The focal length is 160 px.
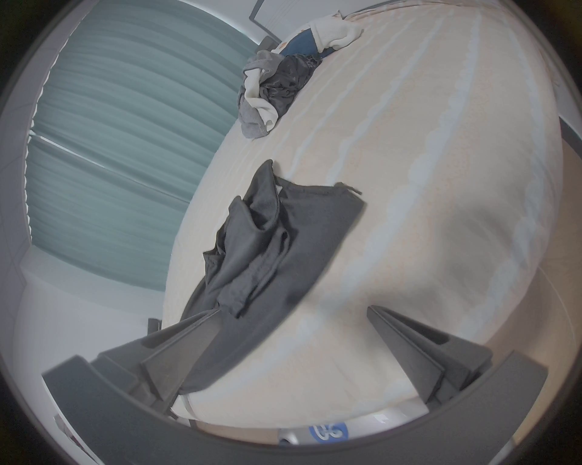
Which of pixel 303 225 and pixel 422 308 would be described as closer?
pixel 422 308

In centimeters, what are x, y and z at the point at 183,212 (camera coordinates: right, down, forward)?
(-116.8, -22.0, 150.1)

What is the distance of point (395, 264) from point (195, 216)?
2.671ft

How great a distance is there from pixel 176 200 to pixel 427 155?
6.090 ft

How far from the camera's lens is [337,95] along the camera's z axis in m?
0.183

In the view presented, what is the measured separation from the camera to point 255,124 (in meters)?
0.318

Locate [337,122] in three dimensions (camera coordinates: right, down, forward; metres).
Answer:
(0.057, -0.137, 0.165)

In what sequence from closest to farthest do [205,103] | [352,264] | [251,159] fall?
[352,264] → [251,159] → [205,103]

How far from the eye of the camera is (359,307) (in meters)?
0.093

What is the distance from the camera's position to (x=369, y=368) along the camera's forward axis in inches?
2.92

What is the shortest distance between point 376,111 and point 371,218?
0.403ft

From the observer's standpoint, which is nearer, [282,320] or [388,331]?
[388,331]

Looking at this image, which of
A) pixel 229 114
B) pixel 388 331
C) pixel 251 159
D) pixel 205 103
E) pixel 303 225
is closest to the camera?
pixel 388 331

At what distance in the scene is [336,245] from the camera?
119 millimetres

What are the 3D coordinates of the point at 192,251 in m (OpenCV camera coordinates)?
(-0.354, 0.067, 0.507)

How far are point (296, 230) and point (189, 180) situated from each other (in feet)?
5.456

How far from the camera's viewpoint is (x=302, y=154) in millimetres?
195

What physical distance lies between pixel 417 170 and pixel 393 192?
0.98 inches

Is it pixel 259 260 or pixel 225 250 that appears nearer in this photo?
pixel 259 260

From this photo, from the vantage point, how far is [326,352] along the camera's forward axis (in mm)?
97

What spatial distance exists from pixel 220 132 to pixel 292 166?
1.514 meters

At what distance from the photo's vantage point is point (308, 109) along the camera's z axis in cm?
22.9

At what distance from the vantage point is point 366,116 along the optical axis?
0.134 m
